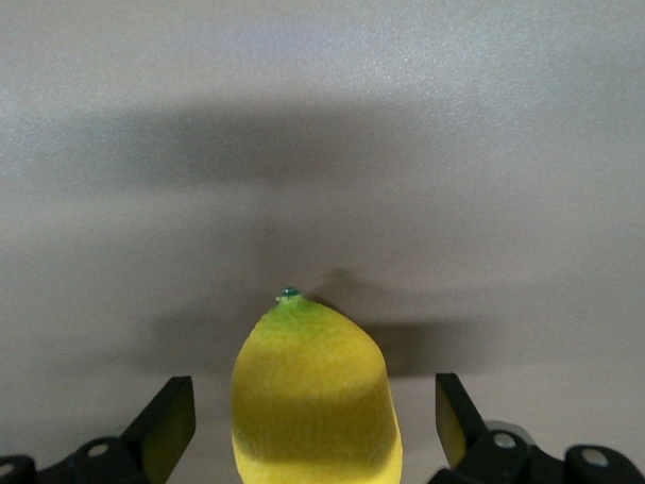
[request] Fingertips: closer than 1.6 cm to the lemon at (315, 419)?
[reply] No
